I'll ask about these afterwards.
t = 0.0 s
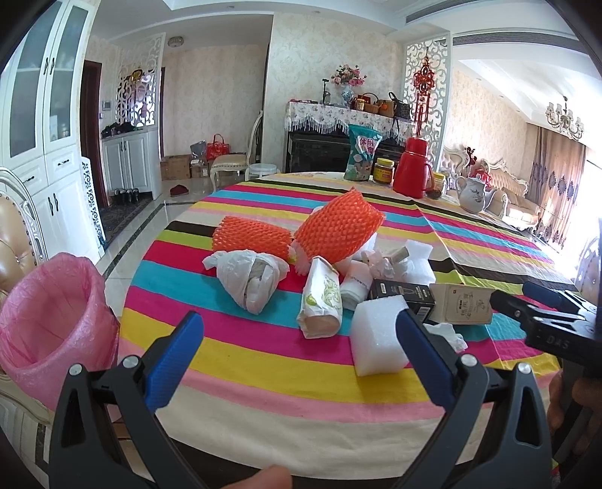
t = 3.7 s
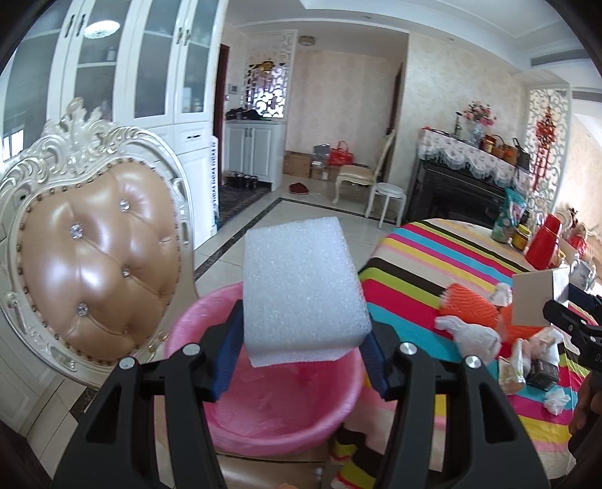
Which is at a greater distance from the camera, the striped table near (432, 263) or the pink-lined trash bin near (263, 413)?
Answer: The striped table.
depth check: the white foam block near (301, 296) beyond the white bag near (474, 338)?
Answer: Nope.
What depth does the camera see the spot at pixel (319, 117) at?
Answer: Roughly 363.2 cm.
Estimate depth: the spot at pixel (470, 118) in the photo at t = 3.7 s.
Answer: Roughly 179.7 cm.
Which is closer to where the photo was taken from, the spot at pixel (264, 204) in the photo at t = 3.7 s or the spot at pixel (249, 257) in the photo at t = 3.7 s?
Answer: The spot at pixel (249, 257) in the photo at t = 3.7 s.
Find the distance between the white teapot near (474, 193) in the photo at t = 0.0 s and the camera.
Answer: Roughly 74.0 cm.
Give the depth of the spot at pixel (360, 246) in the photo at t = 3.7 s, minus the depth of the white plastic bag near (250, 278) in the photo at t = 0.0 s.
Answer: 185.6 cm.
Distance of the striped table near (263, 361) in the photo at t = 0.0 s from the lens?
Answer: Roughly 21.7 cm.
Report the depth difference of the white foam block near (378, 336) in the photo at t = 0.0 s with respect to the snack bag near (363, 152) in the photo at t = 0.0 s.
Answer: Roughly -65.9 cm.
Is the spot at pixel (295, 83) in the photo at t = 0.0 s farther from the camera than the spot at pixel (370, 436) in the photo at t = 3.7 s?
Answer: Yep.
